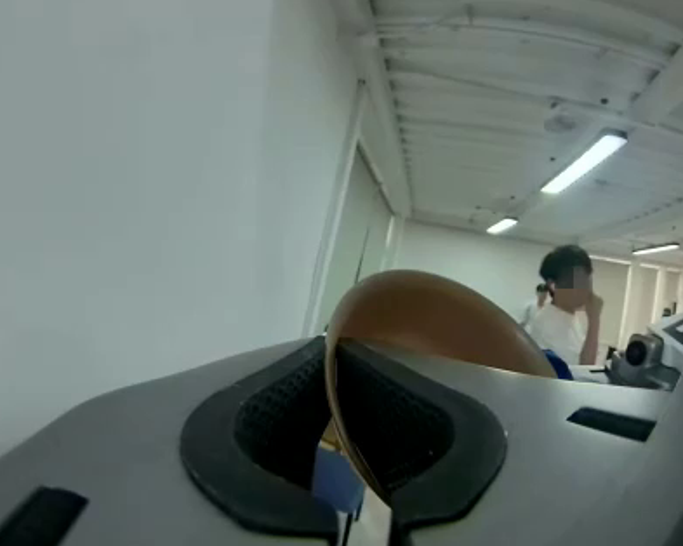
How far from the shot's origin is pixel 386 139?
2.17 meters

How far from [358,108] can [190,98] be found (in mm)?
1279

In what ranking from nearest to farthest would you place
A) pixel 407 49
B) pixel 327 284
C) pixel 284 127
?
pixel 284 127, pixel 407 49, pixel 327 284

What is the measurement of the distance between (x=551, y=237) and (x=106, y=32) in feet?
19.90

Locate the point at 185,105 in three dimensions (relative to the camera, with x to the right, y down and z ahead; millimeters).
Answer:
(-363, -370, 462)

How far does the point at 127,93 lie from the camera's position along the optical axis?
0.33m

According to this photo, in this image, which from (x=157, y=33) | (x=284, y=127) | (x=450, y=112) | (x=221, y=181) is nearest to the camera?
(x=157, y=33)

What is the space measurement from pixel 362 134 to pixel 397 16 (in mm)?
1024

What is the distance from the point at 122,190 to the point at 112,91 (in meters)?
0.20

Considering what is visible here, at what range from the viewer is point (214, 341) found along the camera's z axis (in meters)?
0.83

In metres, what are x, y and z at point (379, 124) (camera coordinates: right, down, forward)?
(0.332, -1.210, 1.926)

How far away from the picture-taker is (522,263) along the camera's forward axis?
14.752 feet

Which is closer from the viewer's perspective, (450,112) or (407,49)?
(407,49)

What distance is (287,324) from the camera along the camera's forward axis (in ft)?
4.39

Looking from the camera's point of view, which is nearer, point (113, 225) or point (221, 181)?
point (113, 225)

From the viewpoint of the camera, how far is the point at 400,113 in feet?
6.62

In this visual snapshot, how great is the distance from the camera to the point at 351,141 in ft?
4.87

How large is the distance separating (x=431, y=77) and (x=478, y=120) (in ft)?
2.13

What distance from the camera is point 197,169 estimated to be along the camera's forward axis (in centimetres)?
56.7

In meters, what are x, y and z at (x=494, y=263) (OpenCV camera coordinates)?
(2.828, -0.085, 4.585)

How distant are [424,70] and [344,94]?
663 millimetres

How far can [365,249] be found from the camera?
3437 millimetres

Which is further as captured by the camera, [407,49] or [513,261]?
[513,261]
